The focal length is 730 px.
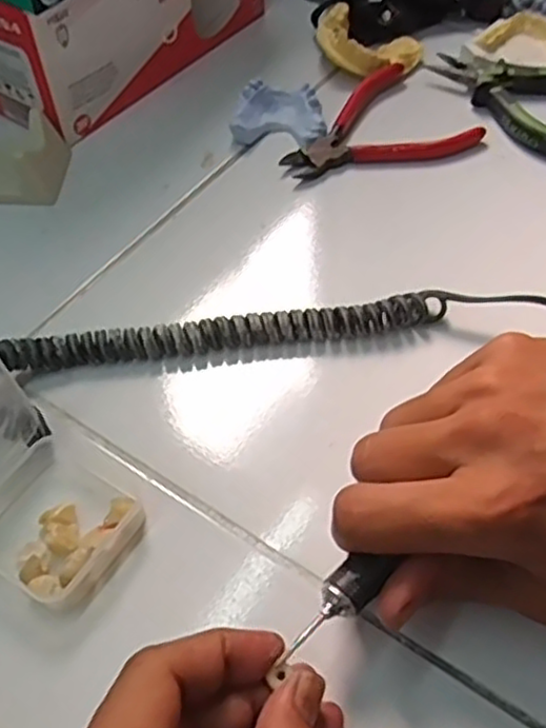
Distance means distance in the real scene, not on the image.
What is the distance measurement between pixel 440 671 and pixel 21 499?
0.597ft

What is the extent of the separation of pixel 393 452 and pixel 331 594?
55 millimetres

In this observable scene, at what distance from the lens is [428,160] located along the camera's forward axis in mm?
426

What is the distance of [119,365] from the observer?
35.2 centimetres

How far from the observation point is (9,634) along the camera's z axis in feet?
0.94

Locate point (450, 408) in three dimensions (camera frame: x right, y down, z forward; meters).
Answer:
(0.066, 0.016, 0.264)

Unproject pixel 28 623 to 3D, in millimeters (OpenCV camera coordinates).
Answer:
(-91, 98, 289)

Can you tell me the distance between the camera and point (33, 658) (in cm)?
28.1

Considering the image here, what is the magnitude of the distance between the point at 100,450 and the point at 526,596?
7.32 inches

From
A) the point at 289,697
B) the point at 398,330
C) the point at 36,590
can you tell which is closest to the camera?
the point at 289,697

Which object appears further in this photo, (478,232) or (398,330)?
(478,232)

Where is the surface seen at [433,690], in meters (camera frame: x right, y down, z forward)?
(0.060, 0.118, 0.266)

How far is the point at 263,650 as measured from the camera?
24.5cm

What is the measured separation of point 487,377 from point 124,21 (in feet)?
1.02

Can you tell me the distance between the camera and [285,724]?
227mm

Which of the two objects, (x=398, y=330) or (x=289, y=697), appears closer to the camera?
(x=289, y=697)

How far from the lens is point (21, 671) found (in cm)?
27.8

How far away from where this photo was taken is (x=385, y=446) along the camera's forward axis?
0.896 feet

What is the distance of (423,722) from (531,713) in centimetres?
3.9

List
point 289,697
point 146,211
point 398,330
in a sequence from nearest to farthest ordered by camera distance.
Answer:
point 289,697, point 398,330, point 146,211

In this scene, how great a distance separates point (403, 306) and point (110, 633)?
19.3cm

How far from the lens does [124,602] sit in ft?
0.96

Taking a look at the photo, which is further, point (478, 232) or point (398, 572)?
point (478, 232)
